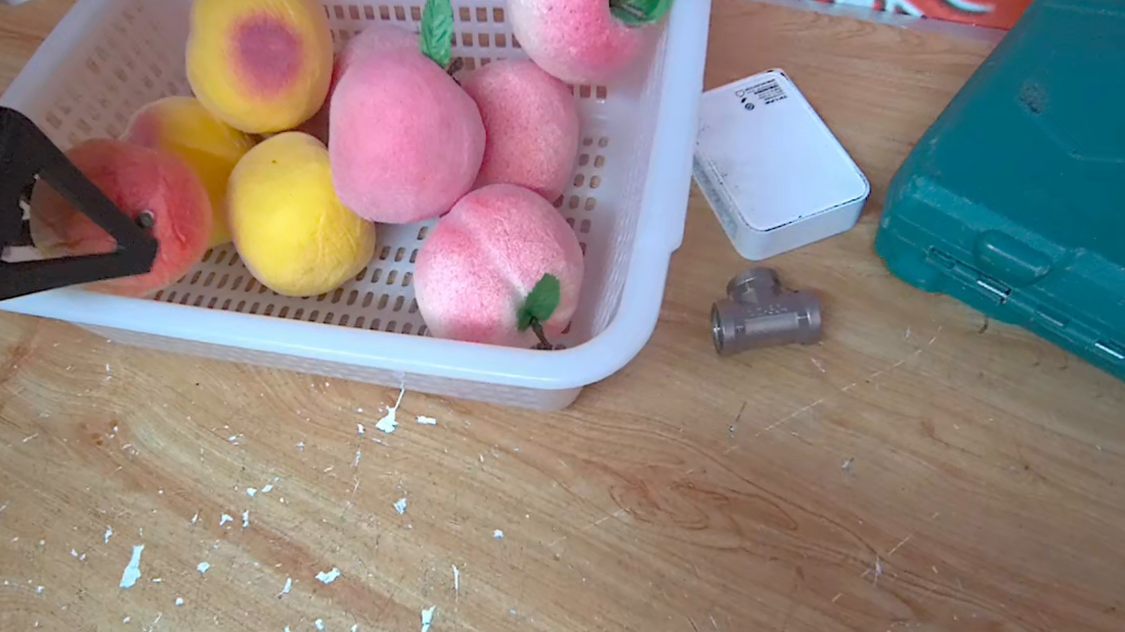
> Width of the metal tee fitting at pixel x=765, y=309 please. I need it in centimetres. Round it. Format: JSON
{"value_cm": 4}
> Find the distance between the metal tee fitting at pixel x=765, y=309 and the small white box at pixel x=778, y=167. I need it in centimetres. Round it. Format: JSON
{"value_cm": 9}
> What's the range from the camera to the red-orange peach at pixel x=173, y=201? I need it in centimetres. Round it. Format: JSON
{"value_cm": 31}
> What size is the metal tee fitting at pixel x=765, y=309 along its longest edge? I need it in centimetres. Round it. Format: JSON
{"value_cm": 5}
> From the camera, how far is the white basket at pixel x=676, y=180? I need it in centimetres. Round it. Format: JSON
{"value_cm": 28}
